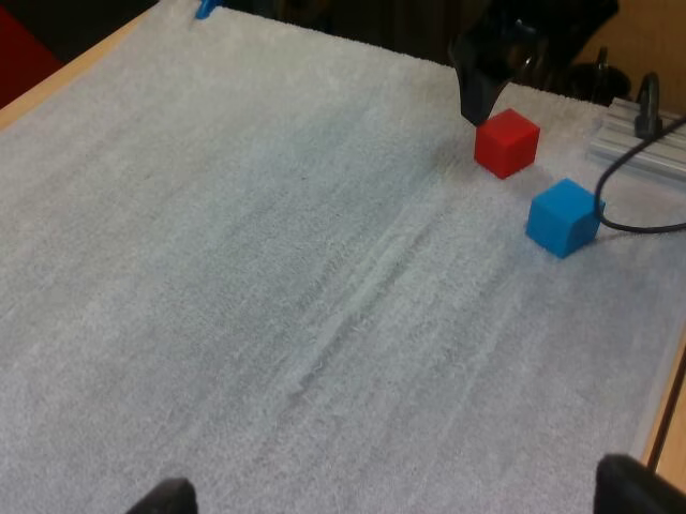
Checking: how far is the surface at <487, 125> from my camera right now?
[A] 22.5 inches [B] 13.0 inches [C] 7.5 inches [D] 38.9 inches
[A] 22.5 inches
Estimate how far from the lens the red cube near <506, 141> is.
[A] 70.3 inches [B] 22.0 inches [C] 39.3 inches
[B] 22.0 inches
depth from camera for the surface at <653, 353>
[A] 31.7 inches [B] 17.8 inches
[B] 17.8 inches
